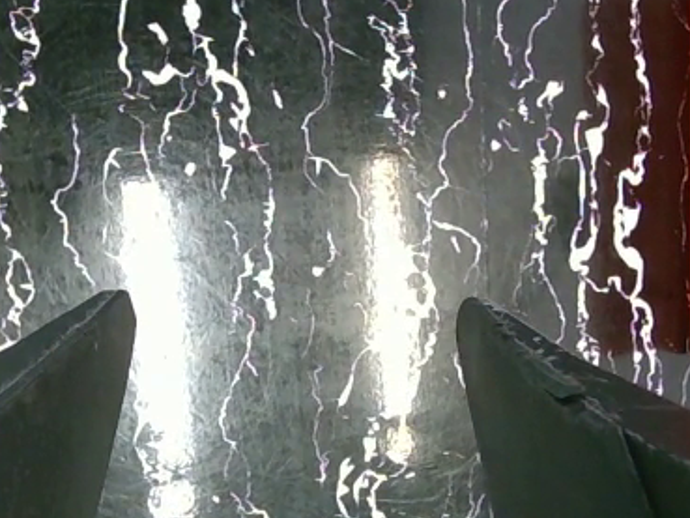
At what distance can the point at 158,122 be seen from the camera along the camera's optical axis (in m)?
0.351

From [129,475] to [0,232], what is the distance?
0.454ft

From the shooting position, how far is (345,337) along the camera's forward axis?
415 millimetres

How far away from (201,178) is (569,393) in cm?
29.4

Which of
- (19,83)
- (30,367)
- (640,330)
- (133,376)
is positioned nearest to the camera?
(30,367)

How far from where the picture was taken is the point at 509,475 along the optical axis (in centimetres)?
11.9

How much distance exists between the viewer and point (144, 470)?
1.224ft

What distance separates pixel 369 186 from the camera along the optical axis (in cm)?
40.9

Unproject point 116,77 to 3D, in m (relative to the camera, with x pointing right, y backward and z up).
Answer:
(-0.109, -0.339, 0.087)

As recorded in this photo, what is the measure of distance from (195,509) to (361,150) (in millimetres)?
212

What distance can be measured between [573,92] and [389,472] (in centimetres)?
26.2

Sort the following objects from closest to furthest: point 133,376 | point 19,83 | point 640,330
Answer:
point 19,83, point 133,376, point 640,330

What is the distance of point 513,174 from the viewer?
1.487ft

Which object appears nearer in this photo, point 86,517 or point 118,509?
point 86,517

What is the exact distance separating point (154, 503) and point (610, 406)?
33.4cm

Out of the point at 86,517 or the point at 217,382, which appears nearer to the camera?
the point at 86,517

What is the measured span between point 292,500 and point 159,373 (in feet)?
0.360

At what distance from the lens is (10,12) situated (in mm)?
314

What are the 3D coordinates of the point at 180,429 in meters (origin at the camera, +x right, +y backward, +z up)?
(-0.086, -0.379, -0.088)

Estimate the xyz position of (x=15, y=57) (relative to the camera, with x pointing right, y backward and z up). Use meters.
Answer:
(-0.150, -0.318, 0.092)

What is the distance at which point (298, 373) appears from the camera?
1.329 ft

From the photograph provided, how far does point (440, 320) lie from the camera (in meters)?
0.443

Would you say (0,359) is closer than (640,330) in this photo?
Yes
